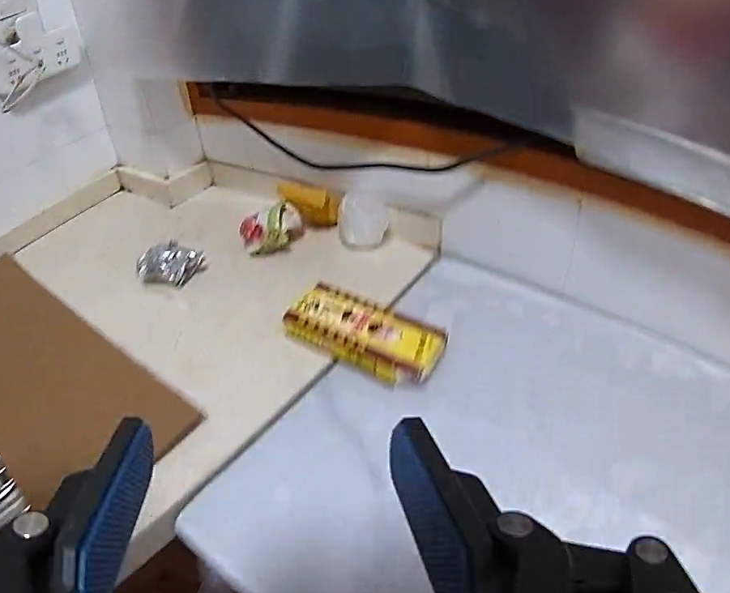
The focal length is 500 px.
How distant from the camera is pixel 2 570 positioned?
5.3cm

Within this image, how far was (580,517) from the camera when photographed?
30.6cm

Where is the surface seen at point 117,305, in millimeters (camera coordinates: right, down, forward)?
(-275, 11, 506)

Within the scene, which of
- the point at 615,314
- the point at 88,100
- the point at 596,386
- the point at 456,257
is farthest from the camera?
the point at 88,100

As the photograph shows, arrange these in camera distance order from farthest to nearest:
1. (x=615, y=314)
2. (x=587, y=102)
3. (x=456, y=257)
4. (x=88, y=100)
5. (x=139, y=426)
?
1. (x=88, y=100)
2. (x=456, y=257)
3. (x=615, y=314)
4. (x=587, y=102)
5. (x=139, y=426)

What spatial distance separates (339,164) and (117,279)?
0.298 m

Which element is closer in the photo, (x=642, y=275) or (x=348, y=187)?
(x=642, y=275)

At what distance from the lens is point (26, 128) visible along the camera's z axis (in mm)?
584

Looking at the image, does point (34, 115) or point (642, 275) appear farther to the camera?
point (34, 115)

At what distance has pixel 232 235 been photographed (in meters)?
0.610

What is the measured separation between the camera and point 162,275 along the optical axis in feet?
1.704

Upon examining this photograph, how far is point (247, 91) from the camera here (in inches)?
23.68

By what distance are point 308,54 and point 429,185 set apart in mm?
184

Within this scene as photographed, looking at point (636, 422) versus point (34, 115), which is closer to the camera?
point (636, 422)

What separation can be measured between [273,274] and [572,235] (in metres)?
0.316

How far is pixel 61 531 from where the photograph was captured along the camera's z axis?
0.218ft

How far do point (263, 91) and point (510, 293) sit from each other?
388mm

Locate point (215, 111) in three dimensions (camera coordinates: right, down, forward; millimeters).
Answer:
(-202, -261, 638)

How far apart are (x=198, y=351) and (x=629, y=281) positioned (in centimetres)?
41.7

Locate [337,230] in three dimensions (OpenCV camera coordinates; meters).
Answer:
(-0.033, -0.080, 0.601)

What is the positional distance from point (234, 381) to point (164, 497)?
0.124 metres

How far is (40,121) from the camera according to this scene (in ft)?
1.972

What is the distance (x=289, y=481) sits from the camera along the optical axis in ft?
1.124
